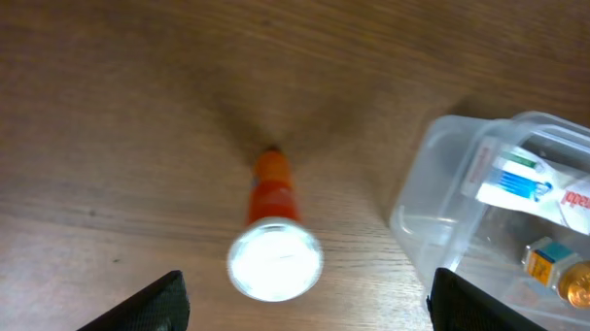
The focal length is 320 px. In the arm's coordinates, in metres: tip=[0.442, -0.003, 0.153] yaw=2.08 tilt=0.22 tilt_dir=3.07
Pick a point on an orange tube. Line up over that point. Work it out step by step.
Orange tube: at (273, 203)
Where the gripper would land: (301, 247)
Offset right in the image ≈ -0.010 m
Offset up in the image ≈ 0.008 m
Image right, in the arm's axes = (cos(yaw), sin(yaw)) = (cos(2.08), sin(2.08)) = (-0.487, 0.873)
Image up, in the arm's axes = (-sin(yaw), cos(yaw)) = (-0.873, -0.487)
Move = offset right × image right + offset up × image up = -0.010 × (-0.487, 0.873) + 0.008 × (-0.873, -0.487) = (-0.002, -0.013) m
New position = tip + move = (0.442, -0.003) + (-0.002, -0.013) = (0.440, -0.016) m
Distance to move = √((-0.002)² + (-0.013)²) = 0.013 m
Already lined up (within 0.02 m)? 0.013 < 0.02, so yes
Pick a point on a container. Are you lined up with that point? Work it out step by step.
Container: at (459, 234)
Where the gripper would land: (301, 247)
Offset right in the image ≈ 0.093 m
Offset up in the image ≈ -0.020 m (measured parallel to the ground, though from here the point appears above the landing spot)
Image right, in the arm's axes = (cos(yaw), sin(yaw)) = (cos(2.08), sin(2.08)) = (-0.487, 0.873)
Image up, in the arm's axes = (-sin(yaw), cos(yaw)) = (-0.873, -0.487)
Move = offset right × image right + offset up × image up = 0.093 × (-0.487, 0.873) + (-0.020) × (-0.873, -0.487) = (-0.028, 0.091) m
New position = tip + move = (0.442, -0.003) + (-0.028, 0.091) = (0.414, 0.088) m
Distance to move = √((-0.028)² + 0.091²) = 0.095 m
Lined up (within 0.02 m)? 0.095 ≥ 0.02, so no
